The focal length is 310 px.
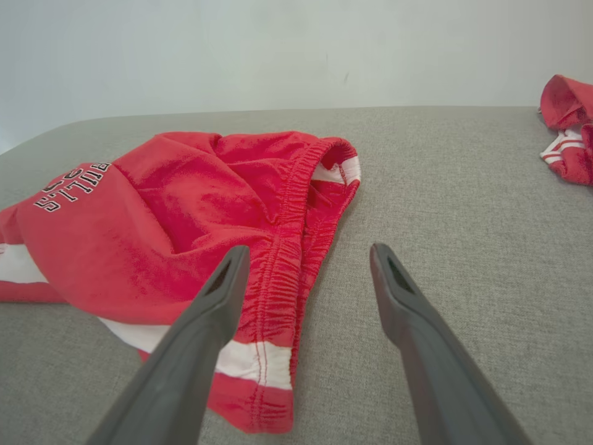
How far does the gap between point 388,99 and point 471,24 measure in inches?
6.40

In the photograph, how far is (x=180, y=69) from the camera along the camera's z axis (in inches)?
26.52

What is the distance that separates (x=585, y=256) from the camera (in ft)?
0.54

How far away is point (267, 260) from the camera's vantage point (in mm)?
150

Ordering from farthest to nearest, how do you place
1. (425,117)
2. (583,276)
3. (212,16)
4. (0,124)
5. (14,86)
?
1. (0,124)
2. (14,86)
3. (212,16)
4. (425,117)
5. (583,276)

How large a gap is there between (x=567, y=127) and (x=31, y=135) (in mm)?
1266

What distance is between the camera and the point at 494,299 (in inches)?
6.14

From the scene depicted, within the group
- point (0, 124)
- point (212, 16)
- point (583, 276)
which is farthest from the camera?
point (0, 124)

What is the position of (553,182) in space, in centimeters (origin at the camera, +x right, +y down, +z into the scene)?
(19.7, -3.1, 21.7)

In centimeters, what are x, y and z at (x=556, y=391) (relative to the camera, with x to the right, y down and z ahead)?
(11.7, 7.5, 11.9)

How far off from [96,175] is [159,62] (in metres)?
0.54

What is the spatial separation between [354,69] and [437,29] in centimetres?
14.4

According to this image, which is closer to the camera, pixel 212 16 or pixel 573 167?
pixel 573 167

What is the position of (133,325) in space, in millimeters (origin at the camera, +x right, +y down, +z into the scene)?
(-89, 56, 168)

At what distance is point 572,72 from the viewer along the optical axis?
0.44 metres

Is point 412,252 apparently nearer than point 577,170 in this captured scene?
Yes

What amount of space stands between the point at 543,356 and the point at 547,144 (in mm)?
220

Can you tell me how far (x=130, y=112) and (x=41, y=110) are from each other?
1.032 feet

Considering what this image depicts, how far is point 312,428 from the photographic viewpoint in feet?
0.43

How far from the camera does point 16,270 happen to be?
0.768 ft

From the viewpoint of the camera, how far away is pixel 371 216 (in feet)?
0.71

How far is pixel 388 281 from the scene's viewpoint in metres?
0.09
